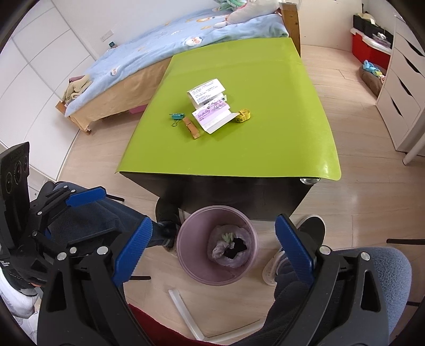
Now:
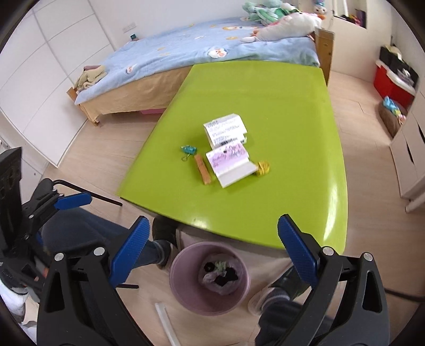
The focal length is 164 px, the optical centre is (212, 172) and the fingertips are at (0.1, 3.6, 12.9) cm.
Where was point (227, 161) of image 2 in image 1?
[211, 114]
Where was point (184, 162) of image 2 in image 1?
[174, 127]
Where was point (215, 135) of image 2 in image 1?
[198, 96]
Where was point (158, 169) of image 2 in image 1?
[151, 139]
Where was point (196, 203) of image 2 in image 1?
[189, 155]
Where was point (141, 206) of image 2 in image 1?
[139, 173]
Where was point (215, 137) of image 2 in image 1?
[198, 97]
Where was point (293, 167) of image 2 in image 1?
[273, 111]
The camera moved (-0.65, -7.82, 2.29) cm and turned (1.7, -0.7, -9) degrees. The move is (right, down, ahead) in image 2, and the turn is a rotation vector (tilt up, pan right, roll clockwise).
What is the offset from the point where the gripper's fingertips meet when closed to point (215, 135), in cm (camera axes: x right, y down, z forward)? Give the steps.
Match in image 1: (198, 96)
Lens distortion: too large to triangulate
Depth ≈ 27.6 cm
Right of the camera = (x − centre x) × depth ÷ focal length = (215 − 212) × 27.6 ÷ 164 = 0.5 cm
Down from the camera = (y − centre y) × depth ÷ focal length = (135 − 172) × 27.6 ÷ 164 = -6.2 cm
Offset = (right, down, depth) − fingertips = (0.5, -6.2, 27.6) − (0.1, 3.6, 12.9) = (0.4, -9.8, 14.7) cm
Between the fingers? no
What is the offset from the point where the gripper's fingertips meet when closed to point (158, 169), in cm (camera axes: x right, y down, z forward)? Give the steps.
Match in image 1: (151, 139)
Lens distortion: too large to triangulate
Depth ≈ 32.4 cm
Right of the camera ≈ -11.1 cm
Down from the camera ≈ -0.6 cm
Offset = (right, down, depth) − fingertips = (-11.1, -0.6, 32.4) − (0.1, 3.6, 12.9) = (-11.2, -4.2, 19.5) cm
Between the fingers? no
